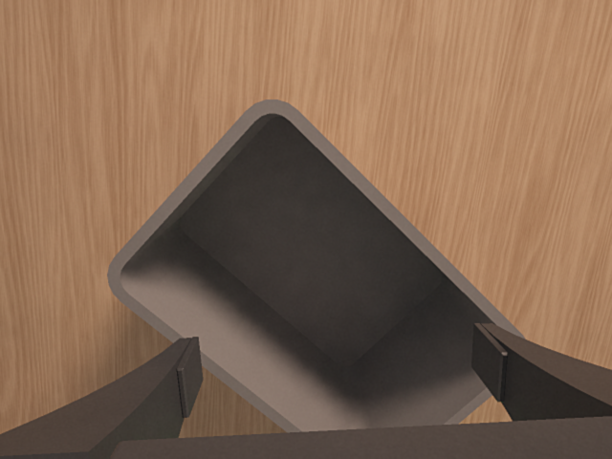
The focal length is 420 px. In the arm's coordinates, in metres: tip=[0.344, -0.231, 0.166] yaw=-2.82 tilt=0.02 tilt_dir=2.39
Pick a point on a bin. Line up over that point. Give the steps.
Bin: at (306, 285)
Spot straight below the gripper: (317, 255)
Gap right in the picture ≈ -0.007 m
Gap up in the picture ≈ -0.017 m
Picture right, in the arm's axes = (cos(yaw), sin(yaw)) = (cos(-2.82), sin(-2.82)) = (-0.949, -0.316)
Picture up, in the arm's axes = (-sin(yaw), cos(yaw)) = (0.316, -0.949)
Move = gap right * picture right + gap up * picture up = -0.007 * (-0.949, -0.316) + (-0.017) * (0.316, -0.949) = (0.001, 0.018) m
New position = tip + move = (0.344, -0.231) + (0.001, 0.018) = (0.345, -0.213) m
Length of the move = sqrt(0.001^2 + 0.018^2) = 0.018 m
Lined up already (within 0.02 m)? 0.018 < 0.02, so yes
